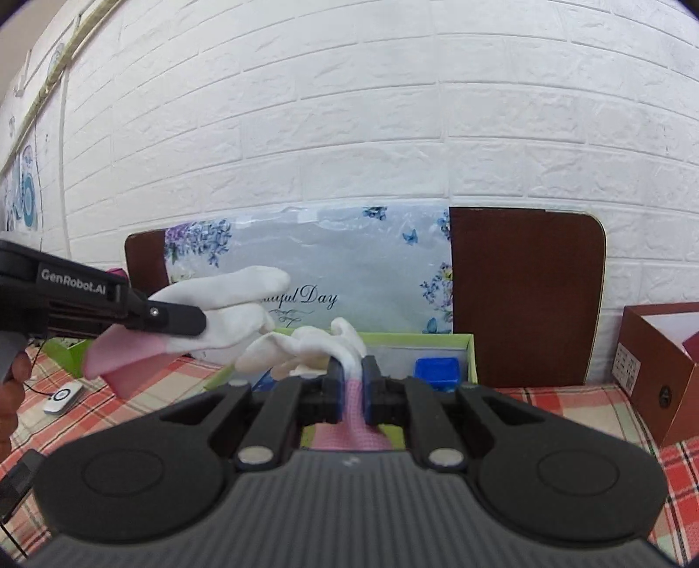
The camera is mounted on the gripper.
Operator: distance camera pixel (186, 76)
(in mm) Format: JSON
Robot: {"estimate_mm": 449}
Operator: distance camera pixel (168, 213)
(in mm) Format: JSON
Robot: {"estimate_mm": 534}
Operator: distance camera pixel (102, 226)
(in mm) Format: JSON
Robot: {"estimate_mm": 616}
